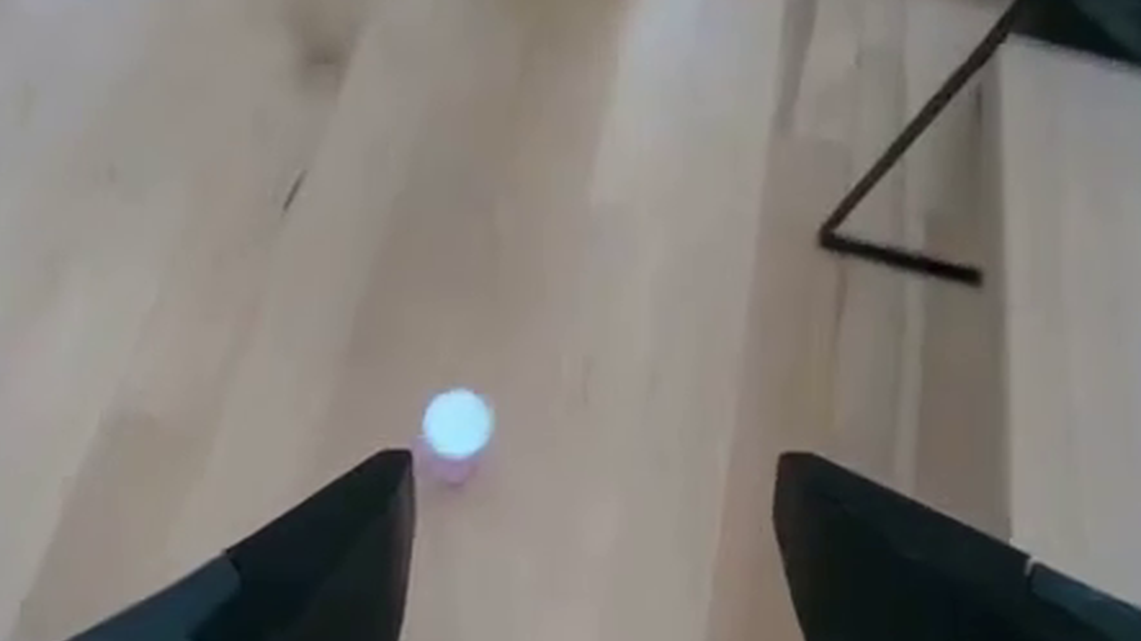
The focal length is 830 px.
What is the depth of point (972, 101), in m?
0.505
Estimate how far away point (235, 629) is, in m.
0.062
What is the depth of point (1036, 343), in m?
0.270
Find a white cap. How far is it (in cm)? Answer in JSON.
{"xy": [459, 413], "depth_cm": 32.6}
